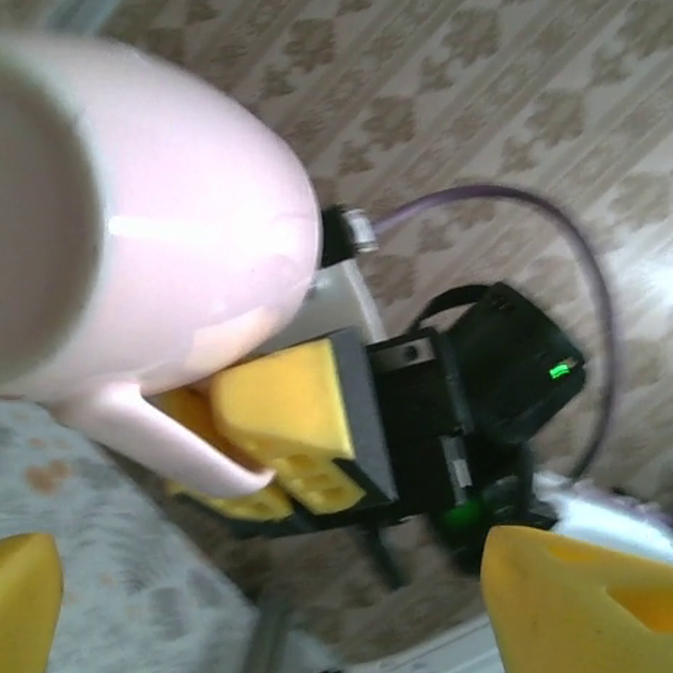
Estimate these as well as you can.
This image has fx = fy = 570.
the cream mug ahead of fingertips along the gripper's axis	1.3 centimeters.
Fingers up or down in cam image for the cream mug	Up.
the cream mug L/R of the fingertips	Left.
